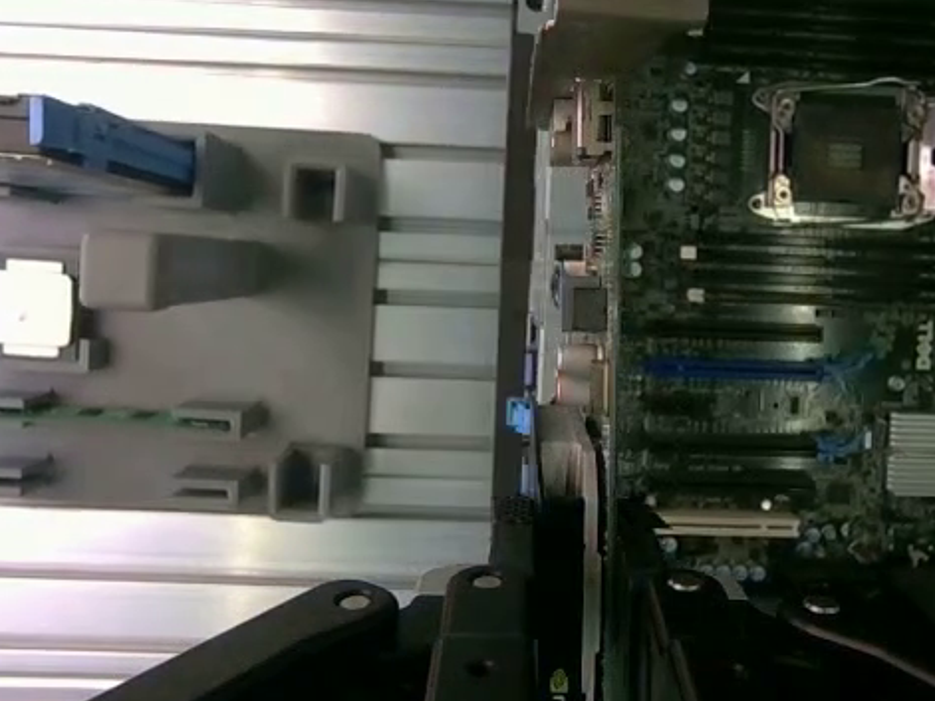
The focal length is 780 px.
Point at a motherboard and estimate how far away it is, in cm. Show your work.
Location: (852, 249)
Endpoints: (841, 49), (873, 560)
Span in the image = sqrt((873 - 841)^2 + (560 - 49)^2) = 512 px
True span ≈ 27.3 cm
Distance = focal length * true span / span in the image = 780 * 27.3 / 512 = 41.6 cm
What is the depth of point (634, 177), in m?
0.413
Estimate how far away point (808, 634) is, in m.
0.095
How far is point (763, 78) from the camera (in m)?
0.413
